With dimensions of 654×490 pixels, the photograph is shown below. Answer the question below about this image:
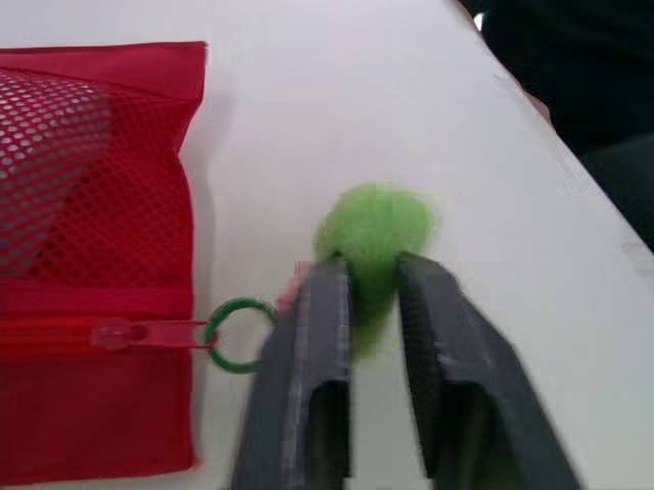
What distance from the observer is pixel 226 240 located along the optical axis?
153mm

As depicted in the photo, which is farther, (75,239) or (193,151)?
(193,151)

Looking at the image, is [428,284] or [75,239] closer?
[428,284]

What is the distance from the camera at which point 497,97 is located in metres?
0.282

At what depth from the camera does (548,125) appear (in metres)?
0.274

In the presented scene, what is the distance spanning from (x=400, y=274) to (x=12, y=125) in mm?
147

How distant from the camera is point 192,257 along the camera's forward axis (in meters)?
0.147

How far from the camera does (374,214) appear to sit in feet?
0.320

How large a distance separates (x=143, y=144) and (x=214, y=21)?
0.156m

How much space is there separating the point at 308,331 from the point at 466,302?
30 millimetres

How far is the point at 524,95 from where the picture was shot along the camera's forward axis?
0.297 meters

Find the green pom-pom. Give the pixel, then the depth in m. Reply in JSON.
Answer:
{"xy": [374, 225], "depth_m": 0.097}

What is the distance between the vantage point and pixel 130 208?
0.473 feet

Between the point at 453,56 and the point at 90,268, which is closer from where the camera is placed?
the point at 90,268

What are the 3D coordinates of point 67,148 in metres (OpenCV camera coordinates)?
(-0.097, -0.035, 0.143)

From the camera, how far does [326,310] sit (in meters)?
0.071

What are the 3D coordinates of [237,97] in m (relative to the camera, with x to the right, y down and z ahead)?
(-0.051, -0.081, 0.216)
